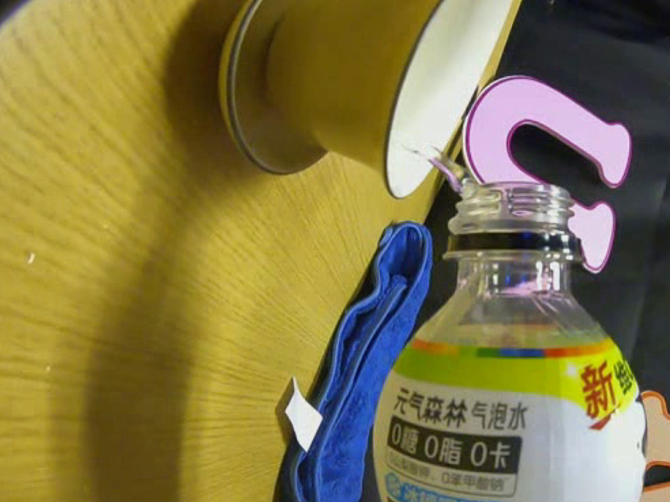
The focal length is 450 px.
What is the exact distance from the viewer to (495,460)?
54 mm

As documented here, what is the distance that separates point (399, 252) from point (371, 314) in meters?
0.09

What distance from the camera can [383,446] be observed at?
0.236 ft

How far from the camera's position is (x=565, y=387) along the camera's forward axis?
5.7 centimetres

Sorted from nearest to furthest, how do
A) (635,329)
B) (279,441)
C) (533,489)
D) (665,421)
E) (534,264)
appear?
(533,489)
(534,264)
(279,441)
(665,421)
(635,329)

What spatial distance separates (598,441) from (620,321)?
57.6 cm

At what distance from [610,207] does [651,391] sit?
32.9cm

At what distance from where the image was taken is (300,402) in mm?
297

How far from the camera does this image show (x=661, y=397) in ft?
1.40

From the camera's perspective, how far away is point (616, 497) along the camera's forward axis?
0.05 meters

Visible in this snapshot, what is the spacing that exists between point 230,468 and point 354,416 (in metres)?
0.17

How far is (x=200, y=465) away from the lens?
0.18 metres

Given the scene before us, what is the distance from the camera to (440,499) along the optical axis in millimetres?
58

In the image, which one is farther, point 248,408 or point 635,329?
point 635,329

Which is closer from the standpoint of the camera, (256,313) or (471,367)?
(471,367)

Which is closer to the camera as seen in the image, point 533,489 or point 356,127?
point 533,489

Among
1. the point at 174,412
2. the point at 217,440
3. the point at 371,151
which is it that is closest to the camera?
the point at 371,151

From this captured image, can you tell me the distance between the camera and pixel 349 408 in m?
0.35

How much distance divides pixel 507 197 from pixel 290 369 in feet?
0.77

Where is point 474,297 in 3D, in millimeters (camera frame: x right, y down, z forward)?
(26, 10, 79)

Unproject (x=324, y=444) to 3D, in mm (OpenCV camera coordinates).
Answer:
(-16, 158, 299)

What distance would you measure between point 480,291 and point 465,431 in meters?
0.03

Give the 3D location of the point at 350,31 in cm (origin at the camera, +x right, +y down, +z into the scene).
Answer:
(-0.2, -5.3, 8.4)
